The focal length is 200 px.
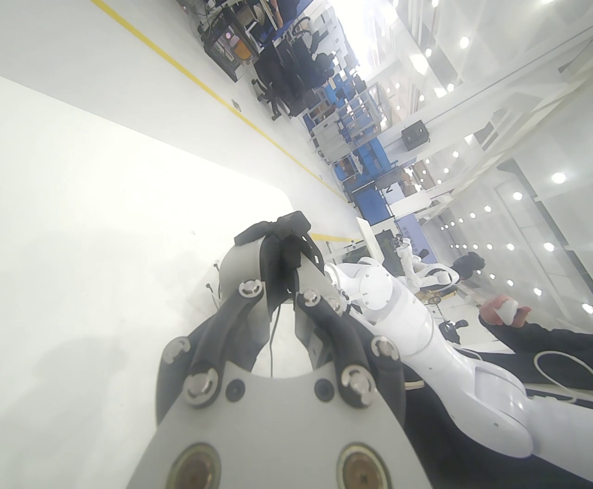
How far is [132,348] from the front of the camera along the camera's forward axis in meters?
0.226

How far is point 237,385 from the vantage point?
0.207 feet

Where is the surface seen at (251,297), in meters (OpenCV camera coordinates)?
(-0.015, 0.024, 0.092)

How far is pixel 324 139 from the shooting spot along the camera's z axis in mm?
5108

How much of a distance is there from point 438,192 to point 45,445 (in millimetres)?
7284

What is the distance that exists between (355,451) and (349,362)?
0.068 feet

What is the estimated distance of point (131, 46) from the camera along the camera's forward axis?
145.6cm

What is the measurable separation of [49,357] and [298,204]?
2834 millimetres

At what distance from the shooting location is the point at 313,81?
133.26 inches

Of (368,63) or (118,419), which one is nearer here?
(118,419)

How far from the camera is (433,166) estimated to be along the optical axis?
5772 mm

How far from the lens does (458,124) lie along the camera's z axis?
4.266m

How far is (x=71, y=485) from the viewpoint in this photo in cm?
16.0

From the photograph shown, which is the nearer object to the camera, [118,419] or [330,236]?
[118,419]

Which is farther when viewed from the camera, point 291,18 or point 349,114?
point 349,114

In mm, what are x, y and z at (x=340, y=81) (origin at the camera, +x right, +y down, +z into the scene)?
(1242, -3651, 4659)

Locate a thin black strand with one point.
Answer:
(270, 343)

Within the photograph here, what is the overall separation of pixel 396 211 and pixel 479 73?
300.1 cm
